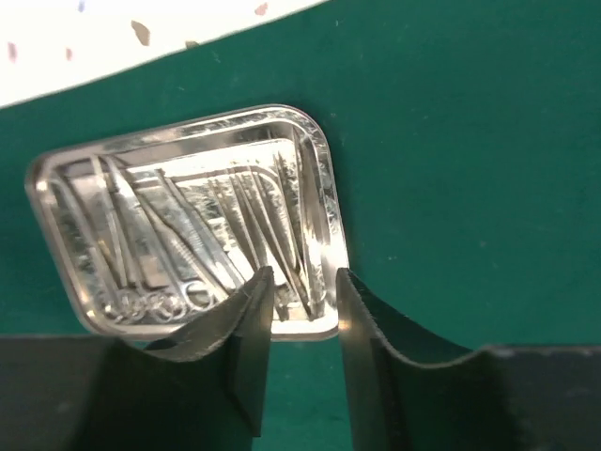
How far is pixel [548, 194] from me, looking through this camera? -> About 21.0 cm from the camera.
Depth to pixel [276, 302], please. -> 27.5 cm, roughly.
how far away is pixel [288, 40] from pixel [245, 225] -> 12.2 cm or so.
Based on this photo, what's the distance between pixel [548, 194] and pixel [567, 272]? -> The distance is about 5.1 cm.
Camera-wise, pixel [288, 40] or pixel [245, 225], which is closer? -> I'd say pixel [288, 40].
